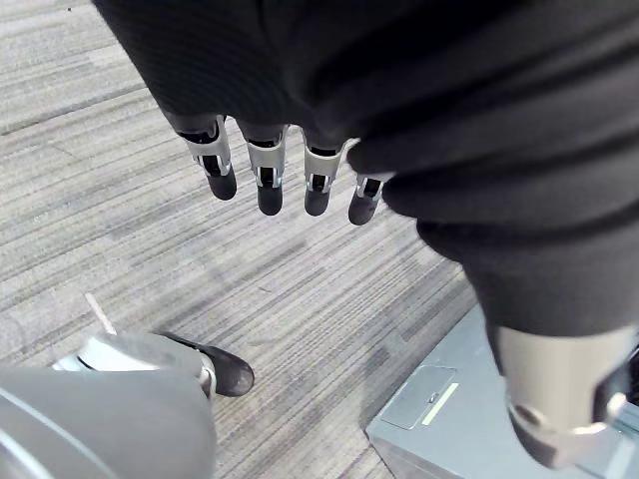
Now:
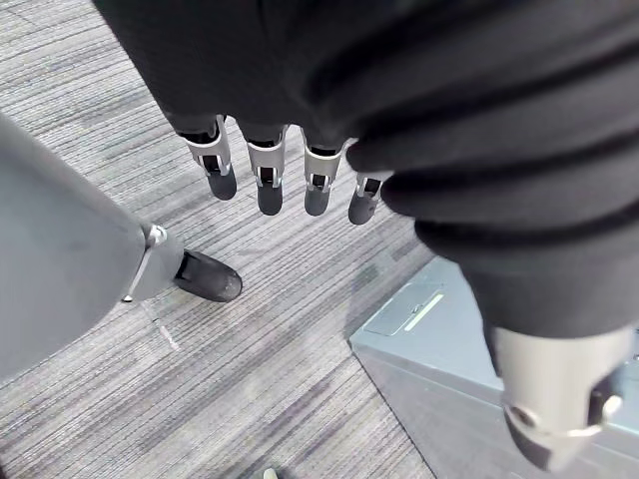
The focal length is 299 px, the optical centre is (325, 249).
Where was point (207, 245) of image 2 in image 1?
[220, 339]
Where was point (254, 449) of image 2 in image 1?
out of view
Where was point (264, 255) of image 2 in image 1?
[275, 345]
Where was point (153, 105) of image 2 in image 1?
[175, 212]
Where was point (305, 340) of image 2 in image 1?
[319, 433]
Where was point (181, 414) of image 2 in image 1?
out of view
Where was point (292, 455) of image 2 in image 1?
out of view
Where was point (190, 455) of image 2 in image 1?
out of view
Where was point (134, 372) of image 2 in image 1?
hidden
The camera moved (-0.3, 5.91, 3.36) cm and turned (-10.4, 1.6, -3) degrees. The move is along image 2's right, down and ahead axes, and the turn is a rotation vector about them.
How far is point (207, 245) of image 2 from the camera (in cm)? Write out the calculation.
In image 1: (220, 339)
Lens distortion: small
Without the rotation = (220, 339) rotated by (10.4, -1.6, 3) degrees = (211, 277)
Parallax in y = 277 - 245 = 32 px
Pixels from centre = 277 - 249 = 28 px
Depth = (focal length · move down - pixels from centre · move ahead) / parallax = (299 · 5.91 - 28 · 3.36) / 32 = (1767.09 - 94.08) / 32 = 1673.01 / 32 = 52.3 cm
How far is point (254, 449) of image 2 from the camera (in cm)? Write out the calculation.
In image 1: out of view, so can't triangulate
Depth ≈ 52.5 cm
